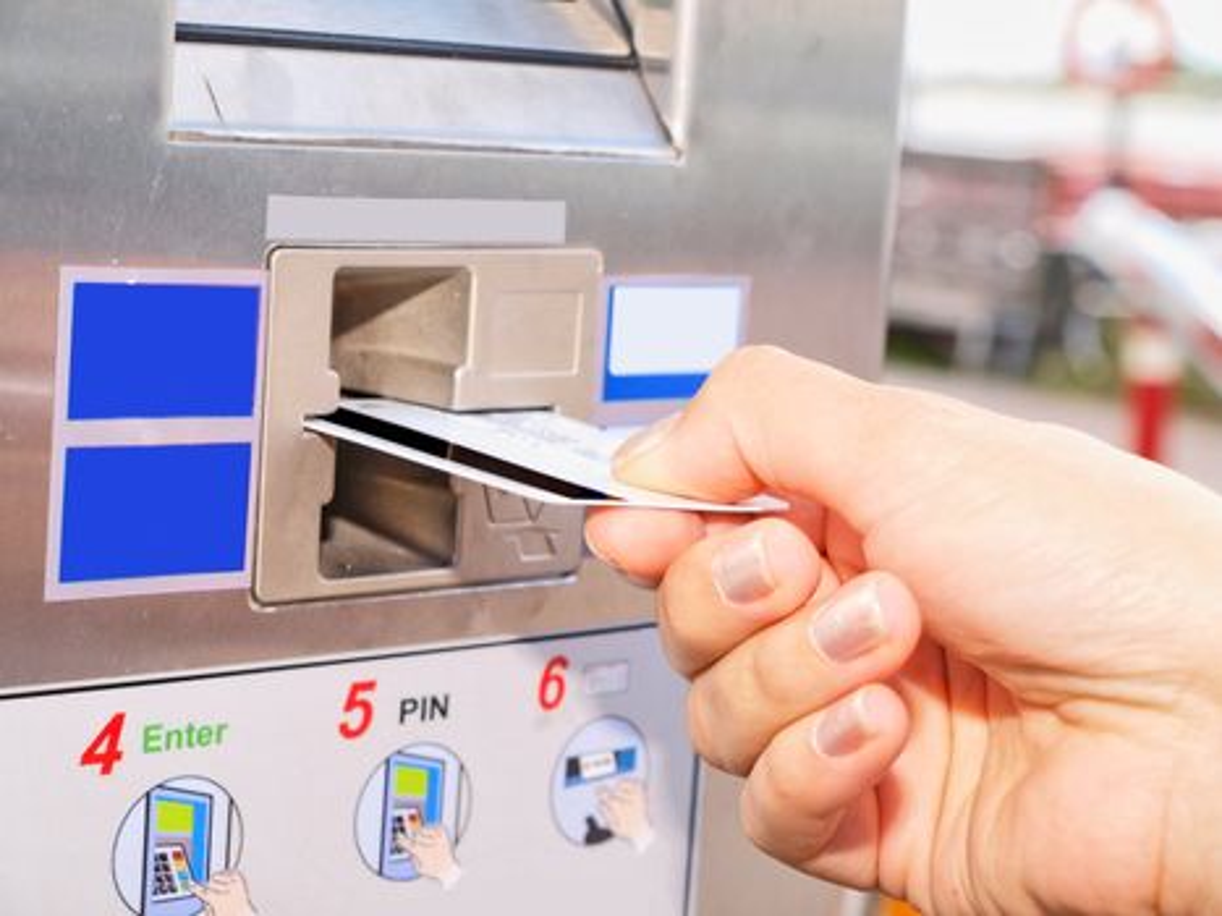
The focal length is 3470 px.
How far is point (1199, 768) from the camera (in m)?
0.735
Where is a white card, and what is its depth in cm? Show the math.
Position in the image: (511, 451)
Endpoints: (307, 420), (783, 509)
Size in the image = √((783 - 307)² + (509 - 420)²) = 484 px
Actual size ≈ 9.8 cm
Depth = focal length · actual size / size in the image = 3470 · 9.8 / 484 = 70.3 cm
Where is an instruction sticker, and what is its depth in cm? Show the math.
Position in the image: (153, 430)
Endpoints: (137, 592), (171, 270)
Size in the image = √((171 - 137)² + (592 - 270)²) = 324 px
Actual size ≈ 6.4 cm
Depth = focal length · actual size / size in the image = 3470 · 6.4 / 324 = 68.5 cm
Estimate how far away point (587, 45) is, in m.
0.764
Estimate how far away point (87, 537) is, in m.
0.679
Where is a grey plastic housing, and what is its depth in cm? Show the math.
Position in the image: (430, 365)
Endpoints: (315, 600), (498, 249)
Size in the image = √((498 - 315)² + (600 - 249)²) = 396 px
Actual size ≈ 8.4 cm
Depth = focal length · actual size / size in the image = 3470 · 8.4 / 396 = 73.6 cm
